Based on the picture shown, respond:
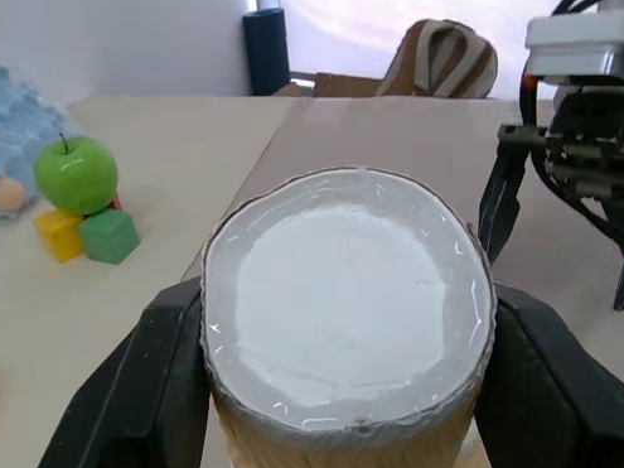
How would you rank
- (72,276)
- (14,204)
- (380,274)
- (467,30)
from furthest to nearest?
(467,30) → (14,204) → (72,276) → (380,274)

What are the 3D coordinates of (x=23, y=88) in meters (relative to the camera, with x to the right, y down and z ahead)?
(-0.423, -0.213, 0.720)

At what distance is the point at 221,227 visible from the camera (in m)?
0.095

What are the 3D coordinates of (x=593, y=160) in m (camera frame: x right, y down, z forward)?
(0.144, -0.037, 0.261)

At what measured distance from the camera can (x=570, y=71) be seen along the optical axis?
0.759 ft

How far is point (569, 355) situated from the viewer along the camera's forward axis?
6.9 cm

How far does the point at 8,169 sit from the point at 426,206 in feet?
2.154

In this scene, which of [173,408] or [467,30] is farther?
[467,30]

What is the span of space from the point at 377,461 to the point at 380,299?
25mm

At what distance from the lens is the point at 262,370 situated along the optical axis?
7.5 cm

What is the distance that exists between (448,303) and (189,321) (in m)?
0.042

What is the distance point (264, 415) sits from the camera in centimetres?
7.0

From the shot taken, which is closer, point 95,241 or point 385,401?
point 385,401

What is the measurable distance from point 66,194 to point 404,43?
3.680 feet

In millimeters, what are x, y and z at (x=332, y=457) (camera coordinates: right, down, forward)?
(3, 32, 70)

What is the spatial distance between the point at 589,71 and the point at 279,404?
0.222 meters

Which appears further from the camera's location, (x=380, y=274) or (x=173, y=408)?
(x=380, y=274)

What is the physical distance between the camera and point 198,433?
0.078 metres

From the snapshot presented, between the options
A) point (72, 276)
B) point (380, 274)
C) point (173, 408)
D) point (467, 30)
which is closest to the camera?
point (173, 408)

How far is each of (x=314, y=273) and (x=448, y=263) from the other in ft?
0.075

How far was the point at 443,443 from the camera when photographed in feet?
0.253

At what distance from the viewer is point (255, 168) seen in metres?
0.651

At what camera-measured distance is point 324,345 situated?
0.078 metres
